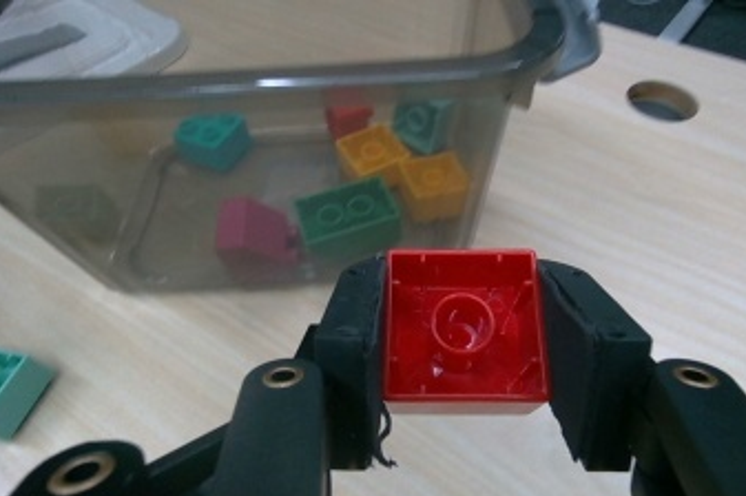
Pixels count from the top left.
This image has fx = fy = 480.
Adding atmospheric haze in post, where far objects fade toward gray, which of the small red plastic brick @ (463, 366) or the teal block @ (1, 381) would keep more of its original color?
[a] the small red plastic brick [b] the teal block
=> [a]
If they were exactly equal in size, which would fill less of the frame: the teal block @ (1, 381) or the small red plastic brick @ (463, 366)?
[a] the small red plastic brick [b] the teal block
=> [b]
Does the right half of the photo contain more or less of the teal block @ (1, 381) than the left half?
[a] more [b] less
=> [b]
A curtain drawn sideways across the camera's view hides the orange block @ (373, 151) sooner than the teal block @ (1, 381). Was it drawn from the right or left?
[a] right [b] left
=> [a]
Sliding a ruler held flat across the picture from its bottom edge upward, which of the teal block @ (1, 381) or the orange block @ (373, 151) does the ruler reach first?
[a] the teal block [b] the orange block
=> [a]
